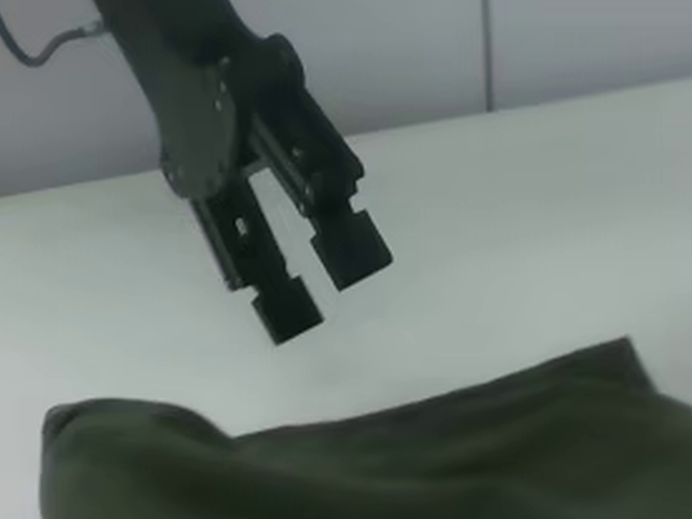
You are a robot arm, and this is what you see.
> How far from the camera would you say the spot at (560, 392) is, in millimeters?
515 millimeters.
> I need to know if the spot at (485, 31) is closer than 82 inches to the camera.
Yes.
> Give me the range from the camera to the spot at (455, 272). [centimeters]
65.7 centimeters.
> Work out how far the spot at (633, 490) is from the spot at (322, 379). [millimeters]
146 millimeters.
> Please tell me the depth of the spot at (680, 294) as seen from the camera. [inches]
24.3 inches.
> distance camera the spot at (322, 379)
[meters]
0.579 meters.
